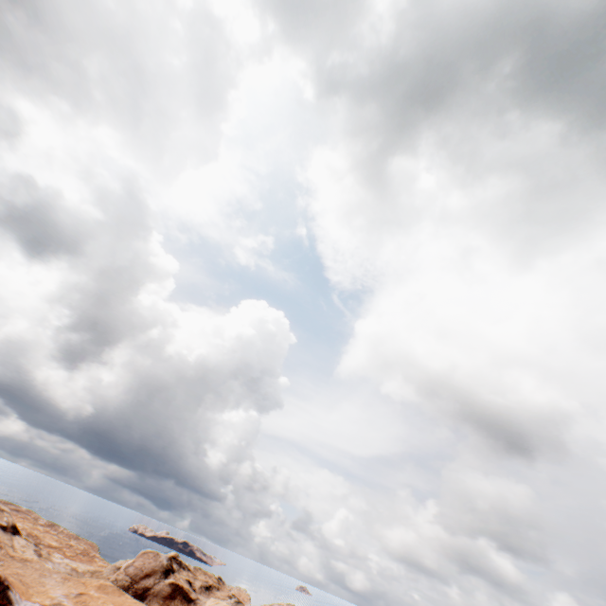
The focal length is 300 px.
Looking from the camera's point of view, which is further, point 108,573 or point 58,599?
point 108,573

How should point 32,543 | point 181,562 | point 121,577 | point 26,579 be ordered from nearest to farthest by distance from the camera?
point 26,579 < point 32,543 < point 121,577 < point 181,562

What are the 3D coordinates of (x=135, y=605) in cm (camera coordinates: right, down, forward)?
(-1412, 2555, 2559)

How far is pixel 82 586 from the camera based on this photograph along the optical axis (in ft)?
82.3

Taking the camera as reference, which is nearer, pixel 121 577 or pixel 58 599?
pixel 58 599

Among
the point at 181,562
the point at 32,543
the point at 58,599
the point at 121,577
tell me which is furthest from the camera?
the point at 181,562

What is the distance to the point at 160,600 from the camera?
35.6 meters

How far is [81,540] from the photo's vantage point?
48531 mm

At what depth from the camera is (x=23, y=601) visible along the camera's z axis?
18953mm

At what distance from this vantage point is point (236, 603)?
37156 millimetres

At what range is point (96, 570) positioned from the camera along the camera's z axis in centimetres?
3925

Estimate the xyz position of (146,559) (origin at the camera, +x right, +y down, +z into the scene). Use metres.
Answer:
(-20.74, 33.89, 40.09)

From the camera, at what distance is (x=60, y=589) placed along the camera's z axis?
77.5ft

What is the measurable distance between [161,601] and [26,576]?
18.5m

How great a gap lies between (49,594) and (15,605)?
508cm

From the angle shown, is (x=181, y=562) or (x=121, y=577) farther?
(x=181, y=562)

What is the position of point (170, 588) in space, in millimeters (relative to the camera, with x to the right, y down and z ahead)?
(-15980, 34537, 36656)

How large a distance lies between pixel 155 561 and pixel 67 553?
46.8ft

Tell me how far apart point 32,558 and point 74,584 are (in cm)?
580

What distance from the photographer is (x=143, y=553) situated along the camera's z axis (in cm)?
4109

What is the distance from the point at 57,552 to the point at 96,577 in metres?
8.14

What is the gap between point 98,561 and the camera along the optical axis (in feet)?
149

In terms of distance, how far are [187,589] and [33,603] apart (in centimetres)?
2393
